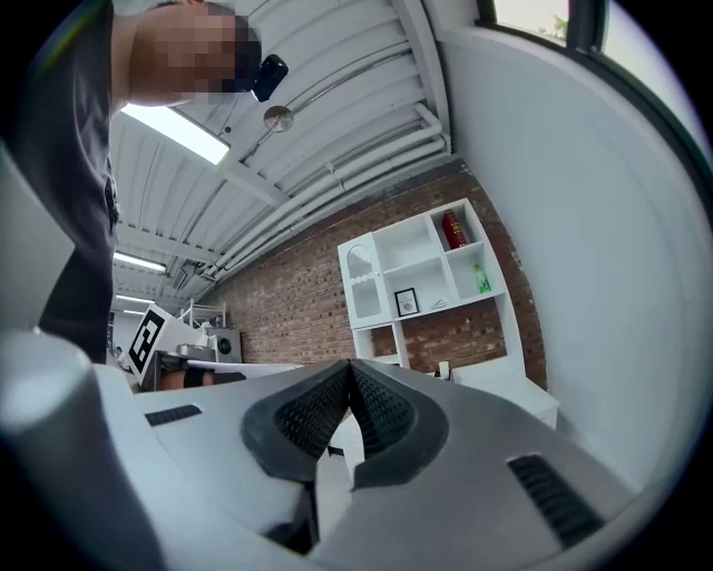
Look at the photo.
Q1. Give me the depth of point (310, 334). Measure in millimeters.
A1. I'd say 1681 mm.

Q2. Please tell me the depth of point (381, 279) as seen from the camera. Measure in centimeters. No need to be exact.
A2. Somewhere near 110 cm.

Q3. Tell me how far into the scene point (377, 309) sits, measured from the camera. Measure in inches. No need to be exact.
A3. 43 in from the camera.

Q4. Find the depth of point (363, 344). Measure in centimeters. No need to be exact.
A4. 119 cm or so.

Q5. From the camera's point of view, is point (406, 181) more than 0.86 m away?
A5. yes

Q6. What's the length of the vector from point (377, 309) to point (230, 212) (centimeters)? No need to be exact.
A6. It's about 225 cm.

